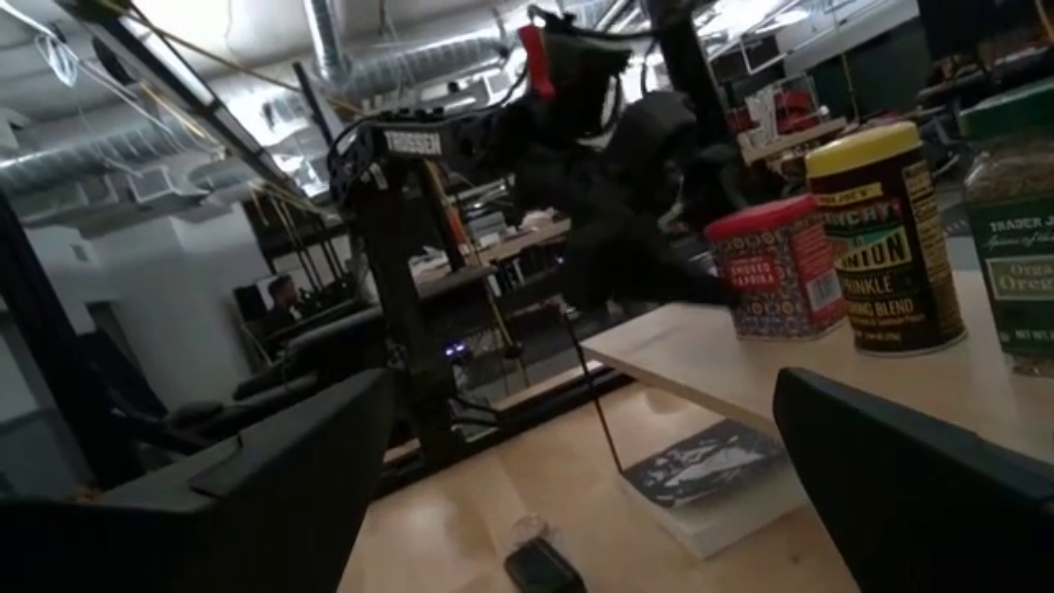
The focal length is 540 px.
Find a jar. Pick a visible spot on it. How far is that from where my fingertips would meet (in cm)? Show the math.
Where the fingertips would meet: pixel (584, 390), depth ≈ 10.9 cm
Jar: pixel (1008, 126), depth ≈ 19.1 cm
Forward = object depth - fingertip depth = 19.1 - 10.9 = 8.2 cm
Right of the fingertips ≈ 16.0 cm
Down from the fingertips ≈ -8.0 cm
Distance = sqrt(forward^2 + right^2 + down^2) = sqrt(8.2^2 + 16.0^2 + (-8.0)^2) = 19.7 cm
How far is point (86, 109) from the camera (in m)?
3.75
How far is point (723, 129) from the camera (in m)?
1.80
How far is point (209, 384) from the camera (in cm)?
471.0
